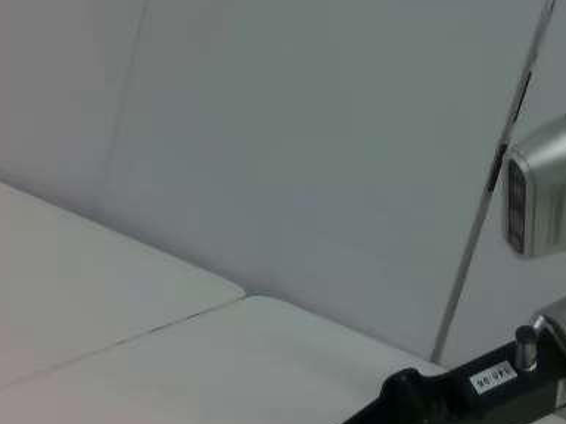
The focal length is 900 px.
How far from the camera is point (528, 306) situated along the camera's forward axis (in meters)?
0.777

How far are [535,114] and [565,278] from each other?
0.464 feet

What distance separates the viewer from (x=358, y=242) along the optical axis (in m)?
0.834

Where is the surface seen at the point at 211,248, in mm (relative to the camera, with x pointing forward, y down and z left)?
(898, 36, 71)

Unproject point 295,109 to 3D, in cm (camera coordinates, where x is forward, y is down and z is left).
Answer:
(84.8, -9.8, -1.2)

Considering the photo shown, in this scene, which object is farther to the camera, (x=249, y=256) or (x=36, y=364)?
(x=249, y=256)

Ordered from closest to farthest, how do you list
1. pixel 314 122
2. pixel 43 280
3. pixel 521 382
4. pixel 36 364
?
pixel 521 382, pixel 36 364, pixel 43 280, pixel 314 122

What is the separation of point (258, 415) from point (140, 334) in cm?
12.8

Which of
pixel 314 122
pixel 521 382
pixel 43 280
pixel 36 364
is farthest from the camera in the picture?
pixel 314 122

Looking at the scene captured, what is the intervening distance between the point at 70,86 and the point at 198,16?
0.169 metres

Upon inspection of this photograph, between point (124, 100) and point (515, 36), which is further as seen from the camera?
point (124, 100)

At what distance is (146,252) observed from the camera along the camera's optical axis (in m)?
0.883

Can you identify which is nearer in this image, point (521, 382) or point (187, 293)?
point (521, 382)

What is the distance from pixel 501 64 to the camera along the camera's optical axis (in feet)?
2.516

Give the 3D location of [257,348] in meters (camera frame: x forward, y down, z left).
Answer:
(0.721, 0.108, 0.021)

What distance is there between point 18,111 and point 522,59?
1.771ft

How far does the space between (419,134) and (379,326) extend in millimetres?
179

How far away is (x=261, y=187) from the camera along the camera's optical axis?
870mm

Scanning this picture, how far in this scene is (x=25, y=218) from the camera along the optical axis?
879 mm

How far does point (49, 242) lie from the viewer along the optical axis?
0.830 metres

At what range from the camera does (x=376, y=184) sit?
823 millimetres

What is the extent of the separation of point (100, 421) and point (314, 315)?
333 millimetres

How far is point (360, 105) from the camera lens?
822 mm
